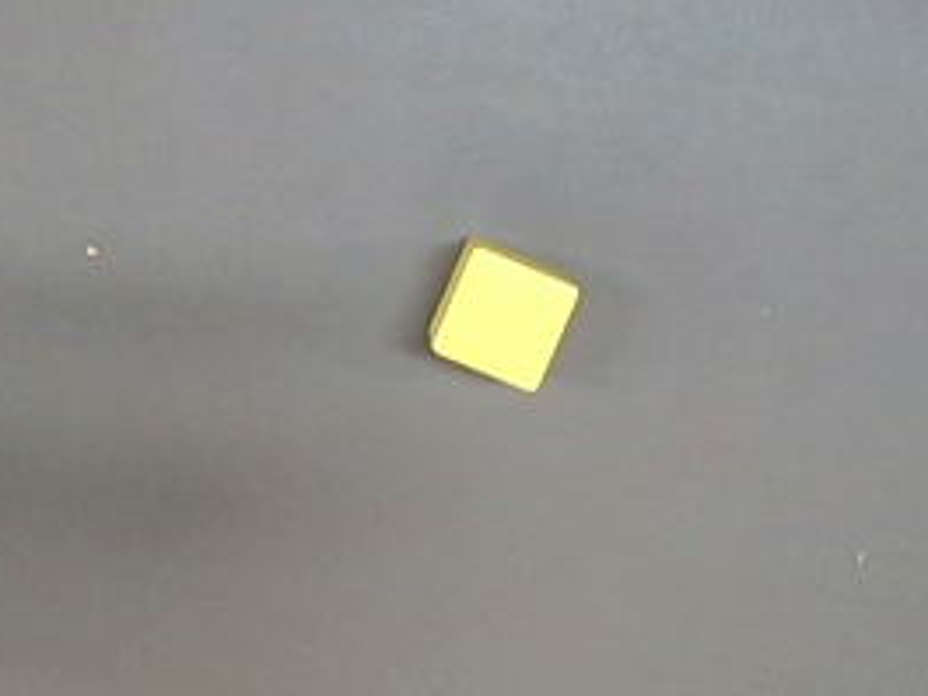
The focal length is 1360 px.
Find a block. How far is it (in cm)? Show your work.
Position in the image: (506, 316)
Endpoints: (442, 292), (562, 342)
Span in pixels = sqrt((562 - 442)^2 + (342 - 292)^2) = 130 px
Physical span: about 5.6 cm
Distance from the camera = focal length * physical span / span in pixels = 1360 * 5.6 / 130 = 58.6 cm
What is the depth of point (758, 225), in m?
0.620
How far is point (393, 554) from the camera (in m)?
0.647
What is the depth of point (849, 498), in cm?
64.0
